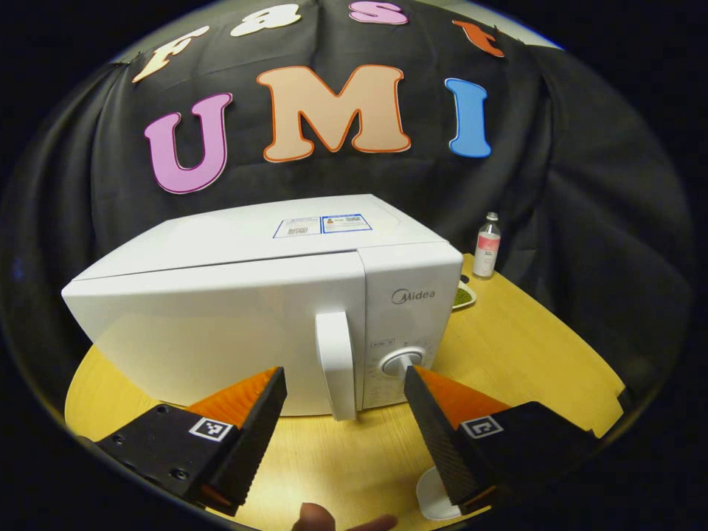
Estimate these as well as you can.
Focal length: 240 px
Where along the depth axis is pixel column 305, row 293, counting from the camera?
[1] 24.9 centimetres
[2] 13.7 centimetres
2
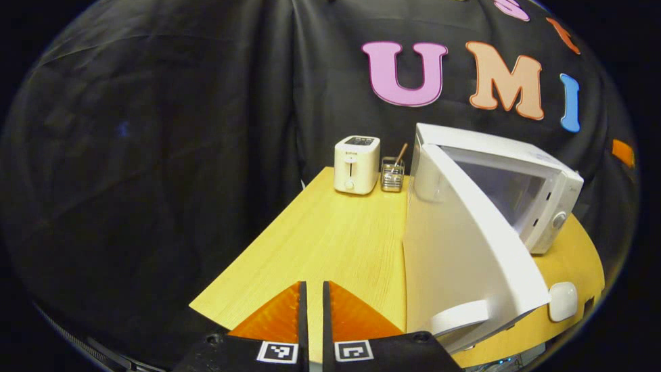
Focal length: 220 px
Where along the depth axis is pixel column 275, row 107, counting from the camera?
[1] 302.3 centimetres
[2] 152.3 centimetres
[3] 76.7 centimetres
3
